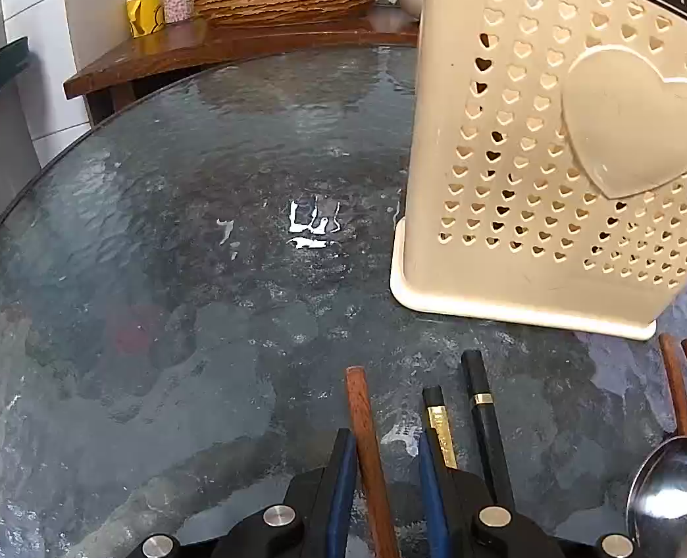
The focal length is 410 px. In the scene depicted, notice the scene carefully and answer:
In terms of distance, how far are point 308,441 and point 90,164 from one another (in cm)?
30.1

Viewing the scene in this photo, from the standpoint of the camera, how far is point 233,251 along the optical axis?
198mm

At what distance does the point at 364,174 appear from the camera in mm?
247

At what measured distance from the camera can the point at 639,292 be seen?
0.138 metres

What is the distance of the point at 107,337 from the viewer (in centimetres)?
16.2

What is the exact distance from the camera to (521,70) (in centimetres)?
9.1

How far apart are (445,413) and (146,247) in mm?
174

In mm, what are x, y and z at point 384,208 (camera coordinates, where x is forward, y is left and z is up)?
(221, -22, 39)

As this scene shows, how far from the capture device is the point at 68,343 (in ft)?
0.524

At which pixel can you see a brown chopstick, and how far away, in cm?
(374, 486), 11.5 cm

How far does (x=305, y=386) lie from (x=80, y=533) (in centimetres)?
10.6

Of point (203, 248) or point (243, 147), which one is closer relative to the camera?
point (203, 248)

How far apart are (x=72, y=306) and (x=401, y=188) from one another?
7.73 inches

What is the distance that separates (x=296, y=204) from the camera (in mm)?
225

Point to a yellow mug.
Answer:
(143, 12)

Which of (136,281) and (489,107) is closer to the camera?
(489,107)

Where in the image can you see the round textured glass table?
(127, 301)

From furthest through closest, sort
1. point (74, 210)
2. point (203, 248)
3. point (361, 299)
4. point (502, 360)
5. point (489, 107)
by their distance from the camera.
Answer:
point (74, 210)
point (203, 248)
point (361, 299)
point (502, 360)
point (489, 107)

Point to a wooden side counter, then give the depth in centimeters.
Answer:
[232, 49], 56.9 centimeters

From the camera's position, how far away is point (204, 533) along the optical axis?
106mm

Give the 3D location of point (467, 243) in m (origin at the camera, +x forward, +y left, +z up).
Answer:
(0.142, -0.045, 0.014)
